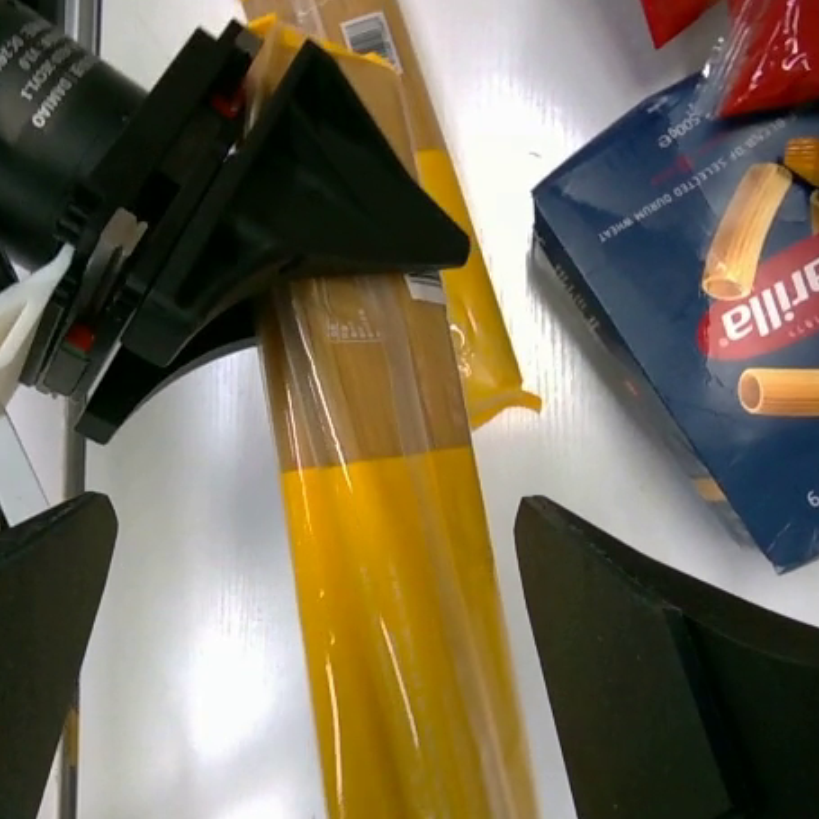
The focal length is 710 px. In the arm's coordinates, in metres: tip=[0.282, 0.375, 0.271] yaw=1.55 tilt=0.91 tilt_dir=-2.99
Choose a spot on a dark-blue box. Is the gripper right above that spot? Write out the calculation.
Dark-blue box: pixel (756, 332)
Where the gripper would land: (353, 491)
Gap right in the image ≈ 0.145 m
Gap up in the image ≈ 0.059 m
Image right, in the arm's axes = (cos(yaw), sin(yaw)) = (cos(1.55), sin(1.55)) = (0.021, 1.000)
Image up, in the arm's axes = (-sin(yaw), cos(yaw)) = (-1.000, 0.021)
Move = gap right * image right + gap up * image up = 0.145 * (0.021, 1.000) + 0.059 * (-1.000, 0.021) = (-0.056, 0.146) m
Goal = tip + move = (0.282, 0.375) + (-0.056, 0.146) = (0.226, 0.521) m
Length of the move = sqrt((-0.056)^2 + 0.146^2) = 0.156 m
Lined up (within 0.02 m)? 0.156 >= 0.02, so no
